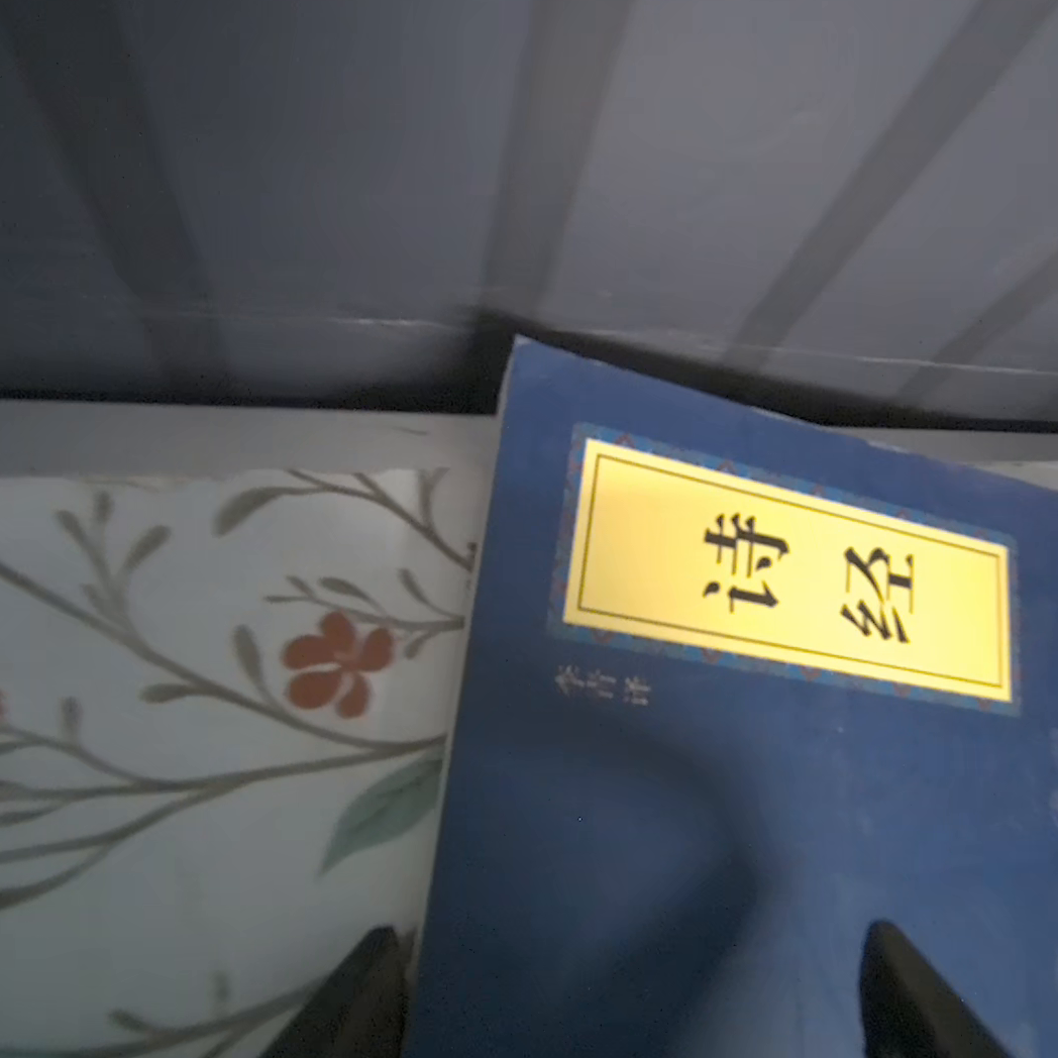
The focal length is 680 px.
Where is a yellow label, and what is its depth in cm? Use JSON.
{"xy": [732, 563], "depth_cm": 11.9}
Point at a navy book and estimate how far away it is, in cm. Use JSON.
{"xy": [846, 685], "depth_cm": 12.1}
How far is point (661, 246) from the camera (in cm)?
12.0
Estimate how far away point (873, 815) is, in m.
0.117
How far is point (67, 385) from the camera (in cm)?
12.7
